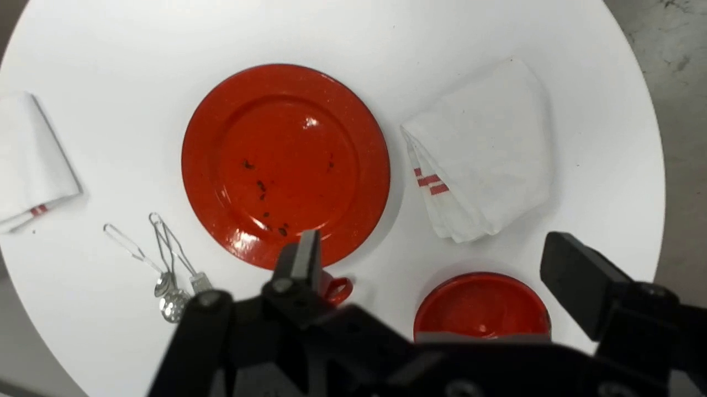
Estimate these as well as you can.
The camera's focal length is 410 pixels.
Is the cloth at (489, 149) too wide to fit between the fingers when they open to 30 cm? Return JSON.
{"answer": false}

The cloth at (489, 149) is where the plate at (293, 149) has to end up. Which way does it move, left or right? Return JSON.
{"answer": "right"}

